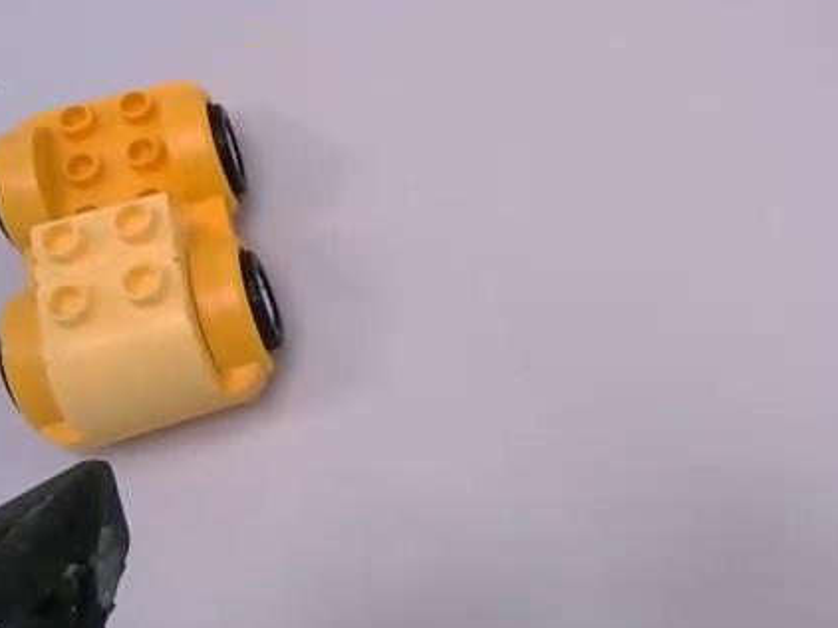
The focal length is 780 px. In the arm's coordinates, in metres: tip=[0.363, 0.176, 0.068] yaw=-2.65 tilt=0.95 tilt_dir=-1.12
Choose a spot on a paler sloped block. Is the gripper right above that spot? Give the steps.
Paler sloped block: at (132, 348)
Going straight down, the gripper lands at: (482, 570)
Gap right in the picture ≈ -0.078 m
Gap up in the picture ≈ 0.042 m
Picture right, in the arm's axes = (cos(yaw), sin(yaw)) = (cos(-2.65), sin(-2.65)) = (-0.882, -0.472)
Picture up, in the arm's axes = (-sin(yaw), cos(yaw)) = (0.472, -0.882)
Move = gap right · picture right + gap up · picture up = -0.078 · (-0.882, -0.472) + 0.042 · (0.472, -0.882) = (0.089, 0.000) m
Goal = tip + move = (0.363, 0.176) + (0.089, 0.000) = (0.452, 0.176) m
Length of the move = √(0.089² + 0.000²) = 0.089 m
Lined up (within 0.02 m)? 0.089 ≥ 0.02, so no
